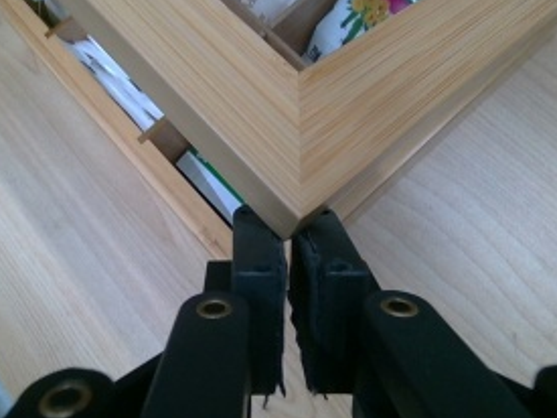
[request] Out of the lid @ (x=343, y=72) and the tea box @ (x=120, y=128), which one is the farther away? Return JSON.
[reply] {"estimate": "tea box"}
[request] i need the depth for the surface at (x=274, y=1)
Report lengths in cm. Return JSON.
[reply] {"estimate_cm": 21.1}
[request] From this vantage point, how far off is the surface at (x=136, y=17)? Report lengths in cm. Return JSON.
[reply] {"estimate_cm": 8.9}
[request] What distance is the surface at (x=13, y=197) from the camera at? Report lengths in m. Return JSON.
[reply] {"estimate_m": 0.250}
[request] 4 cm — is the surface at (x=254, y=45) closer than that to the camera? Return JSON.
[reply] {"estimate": false}
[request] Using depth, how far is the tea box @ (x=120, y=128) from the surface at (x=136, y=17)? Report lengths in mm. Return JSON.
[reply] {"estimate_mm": 96}
